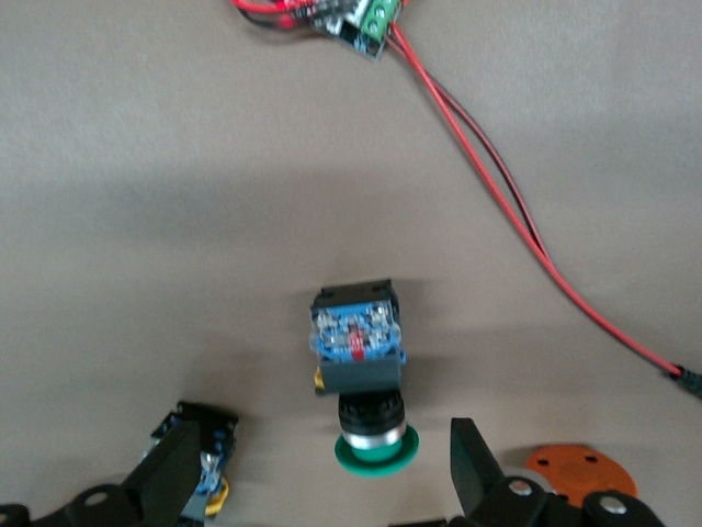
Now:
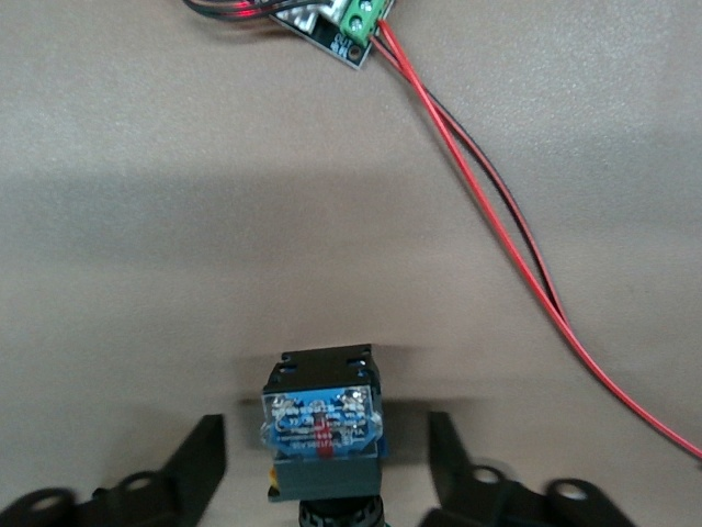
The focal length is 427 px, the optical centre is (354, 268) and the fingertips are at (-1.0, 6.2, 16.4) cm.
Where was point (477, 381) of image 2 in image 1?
[478, 308]
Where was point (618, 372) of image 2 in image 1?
[590, 297]
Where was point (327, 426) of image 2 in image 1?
[359, 334]
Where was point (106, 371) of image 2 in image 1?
[184, 306]
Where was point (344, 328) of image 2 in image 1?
[370, 267]
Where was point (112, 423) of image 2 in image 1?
[189, 347]
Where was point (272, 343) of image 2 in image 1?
[313, 280]
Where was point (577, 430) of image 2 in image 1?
[560, 347]
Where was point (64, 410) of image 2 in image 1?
[152, 337]
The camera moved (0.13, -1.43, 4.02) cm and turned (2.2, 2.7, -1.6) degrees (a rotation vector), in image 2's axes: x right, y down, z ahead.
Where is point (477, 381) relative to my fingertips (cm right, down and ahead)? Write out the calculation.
In image 1: (478, 308)
Lens distortion: small
Without the rotation = (478, 308) rotated by (-2.2, -2.7, 1.6) degrees = (456, 327)
Disparity in y = 327 - 381 = -54 px
Pixels from centre = 327 - 268 = 59 px
Depth = (focal length × move down - pixels from centre × move ahead) / disparity = (427 × (-1.43) - 59 × 4.02) / (-54) = (-610.61 - 237.18) / (-54) = -847.79 / (-54) = 15.7 cm
Right of the camera = (x - centre x) × depth / focal length = (477 - 354) × 15.7 / 427 = 4.5 cm
Down from the camera = (y - centre y) × depth / focal length = (381 - 268) × 15.7 / 427 = 4.2 cm
From the fingertips = (right, down, depth) - fingertips = (4.5, 4.2, 15.7) - (-1.0, 6.2, 16.4) = (5.5, -2.0, -0.7) cm
If I closed now, would that point be between the fingertips? no
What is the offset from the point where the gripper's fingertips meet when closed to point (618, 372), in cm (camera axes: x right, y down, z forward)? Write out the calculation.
In image 1: (590, 297)
Lens distortion: small
Without the rotation = (590, 297) rotated by (-2.2, -2.7, 1.6) degrees = (564, 319)
Disparity in x = 564 - 618 = -54 px
Pixels from centre = 564 - 354 = 210 px
Depth = (focal length × move right - pixels from centre × move ahead) / disparity = (427 × 0.13 - 210 × 4.02) / (-54) = (55.51 - 844.2) / (-54) = -788.69 / (-54) = 14.6 cm
Right of the camera = (x - centre x) × depth / focal length = (618 - 354) × 14.6 / 427 = 9.0 cm
Down from the camera = (y - centre y) × depth / focal length = (372 - 268) × 14.6 / 427 = 3.6 cm
From the fingertips = (right, down, depth) - fingertips = (9.0, 3.6, 14.6) - (-1.0, 6.2, 16.4) = (10.0, -2.6, -1.8) cm
If I closed now, would that point be between the fingertips? no
